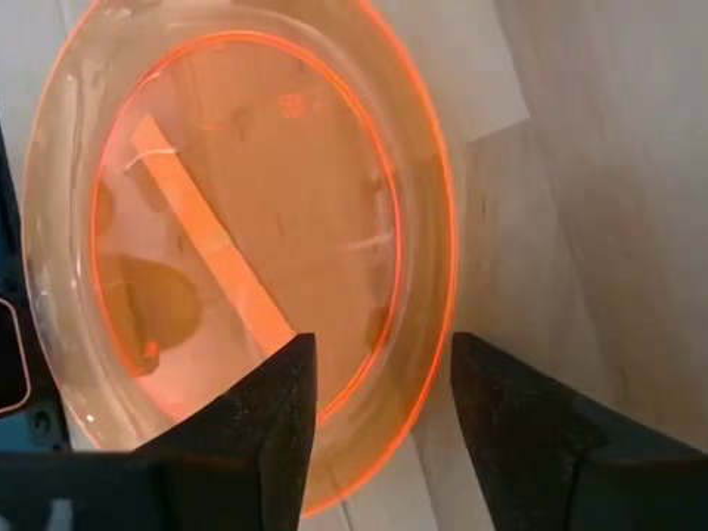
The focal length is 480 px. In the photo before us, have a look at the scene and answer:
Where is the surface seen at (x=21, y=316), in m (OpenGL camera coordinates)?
(-0.127, -0.019, -0.179)

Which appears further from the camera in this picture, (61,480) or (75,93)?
(75,93)

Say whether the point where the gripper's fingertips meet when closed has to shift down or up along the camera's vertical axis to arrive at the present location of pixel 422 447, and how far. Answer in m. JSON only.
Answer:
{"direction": "down", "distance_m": 0.023}

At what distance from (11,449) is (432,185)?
0.622ft

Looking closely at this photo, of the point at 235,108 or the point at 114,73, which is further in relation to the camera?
the point at 114,73

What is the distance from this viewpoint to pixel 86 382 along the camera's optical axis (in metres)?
0.17

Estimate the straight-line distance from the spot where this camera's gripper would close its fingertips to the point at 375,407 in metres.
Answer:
0.02

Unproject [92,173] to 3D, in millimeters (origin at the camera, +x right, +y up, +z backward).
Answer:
(-90, 32, -162)

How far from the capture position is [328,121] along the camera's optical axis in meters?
0.12

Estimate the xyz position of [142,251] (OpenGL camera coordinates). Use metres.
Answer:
(-0.069, 0.005, -0.154)

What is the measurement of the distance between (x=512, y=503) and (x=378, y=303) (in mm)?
51

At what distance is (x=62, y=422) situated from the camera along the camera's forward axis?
182 mm

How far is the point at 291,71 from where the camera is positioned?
4.81 inches

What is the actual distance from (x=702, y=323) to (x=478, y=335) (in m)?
0.04

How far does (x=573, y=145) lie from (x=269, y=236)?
76 millimetres

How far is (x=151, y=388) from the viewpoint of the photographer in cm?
15.7

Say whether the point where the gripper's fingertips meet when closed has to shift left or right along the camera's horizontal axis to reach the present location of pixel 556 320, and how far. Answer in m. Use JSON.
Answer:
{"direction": "right", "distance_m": 0.032}

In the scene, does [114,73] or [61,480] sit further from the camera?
[114,73]

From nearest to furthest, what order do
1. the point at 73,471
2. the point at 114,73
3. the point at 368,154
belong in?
the point at 73,471 → the point at 368,154 → the point at 114,73

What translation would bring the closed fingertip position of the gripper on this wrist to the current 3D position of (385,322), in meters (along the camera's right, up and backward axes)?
(-0.001, 0.006, -0.004)

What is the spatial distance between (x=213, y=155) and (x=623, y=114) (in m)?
0.10

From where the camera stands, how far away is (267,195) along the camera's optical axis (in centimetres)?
12.8

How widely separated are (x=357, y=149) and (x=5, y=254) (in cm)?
16.0

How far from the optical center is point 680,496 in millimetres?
45

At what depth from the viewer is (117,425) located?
0.17 metres

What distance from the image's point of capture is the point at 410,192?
10.8cm

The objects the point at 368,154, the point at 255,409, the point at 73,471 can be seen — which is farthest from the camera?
the point at 368,154
